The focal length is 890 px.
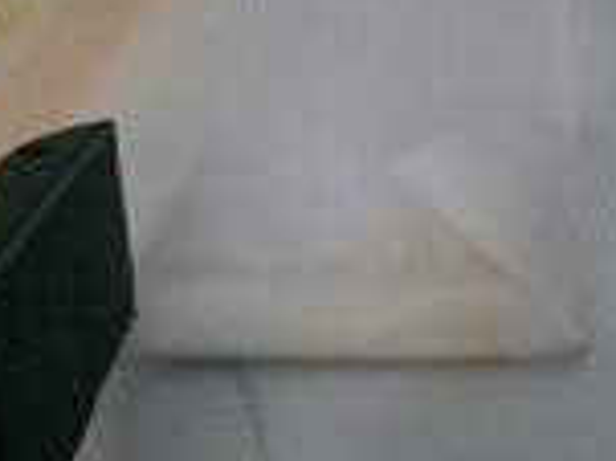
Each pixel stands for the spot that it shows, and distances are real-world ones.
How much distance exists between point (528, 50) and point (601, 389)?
0.048 meters

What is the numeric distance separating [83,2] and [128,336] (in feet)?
0.161

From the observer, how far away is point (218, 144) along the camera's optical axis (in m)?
0.125

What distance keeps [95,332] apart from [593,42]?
3.12 inches

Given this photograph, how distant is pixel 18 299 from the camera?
0.077 metres

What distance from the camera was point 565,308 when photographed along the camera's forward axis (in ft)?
0.383

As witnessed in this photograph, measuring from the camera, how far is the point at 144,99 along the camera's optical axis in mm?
127

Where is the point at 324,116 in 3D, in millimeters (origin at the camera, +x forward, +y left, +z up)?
(125, -2, 16)

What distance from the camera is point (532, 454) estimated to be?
114 millimetres

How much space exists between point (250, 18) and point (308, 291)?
4.1cm

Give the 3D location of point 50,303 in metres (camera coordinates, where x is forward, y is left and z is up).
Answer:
(0.083, 0.024, -0.007)

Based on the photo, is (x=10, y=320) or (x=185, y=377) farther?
(x=185, y=377)

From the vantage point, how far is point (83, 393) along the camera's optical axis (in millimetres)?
89

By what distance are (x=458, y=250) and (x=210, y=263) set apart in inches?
1.32

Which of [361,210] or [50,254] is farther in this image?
[361,210]

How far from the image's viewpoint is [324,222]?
12.1 centimetres

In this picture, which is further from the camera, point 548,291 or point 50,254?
point 548,291

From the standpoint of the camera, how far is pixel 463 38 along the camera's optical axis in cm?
12.5

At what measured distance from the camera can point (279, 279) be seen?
4.67 inches

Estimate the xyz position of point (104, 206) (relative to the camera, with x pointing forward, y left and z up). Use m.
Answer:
(0.094, 0.021, 0.003)

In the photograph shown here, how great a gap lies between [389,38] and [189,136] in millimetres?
32
